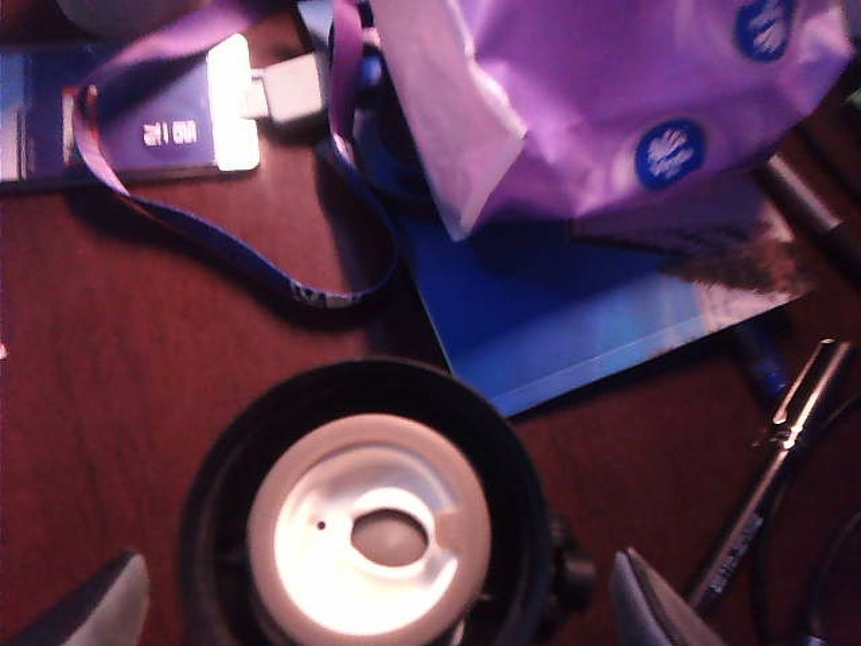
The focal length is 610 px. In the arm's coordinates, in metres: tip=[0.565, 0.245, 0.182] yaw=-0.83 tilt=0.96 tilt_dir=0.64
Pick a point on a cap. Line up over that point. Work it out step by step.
Cap: at (370, 526)
Going straight down, the gripper lands at: (378, 560)
Offset right in the image ≈ -0.002 m
Offset up in the image ≈ 0.006 m
Image right, in the arm's axes = (cos(yaw), sin(yaw)) = (cos(-0.83), sin(-0.83)) = (0.675, -0.738)
Image up, in the arm's axes = (-sin(yaw), cos(yaw)) = (0.738, 0.675)
Move = offset right × image right + offset up × image up = -0.002 × (0.675, -0.738) + 0.006 × (0.738, 0.675) = (0.003, 0.006) m
Target = tip + move = (0.565, 0.245) + (0.003, 0.006) = (0.568, 0.251) m
Length of the move = √(0.003² + 0.006²) = 0.007 m
Lined up before the move (within 0.02 m)? 0.007 < 0.02, so yes
